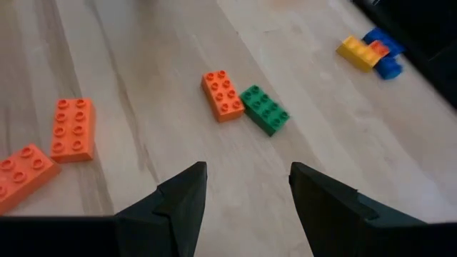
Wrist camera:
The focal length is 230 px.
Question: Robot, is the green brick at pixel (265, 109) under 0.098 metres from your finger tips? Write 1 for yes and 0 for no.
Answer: 0

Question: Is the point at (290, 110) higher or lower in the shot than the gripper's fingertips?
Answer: higher

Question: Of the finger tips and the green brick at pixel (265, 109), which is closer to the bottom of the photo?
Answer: the finger tips

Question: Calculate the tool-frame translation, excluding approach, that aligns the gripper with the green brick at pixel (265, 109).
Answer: 0.033 metres to the right, 0.021 metres down

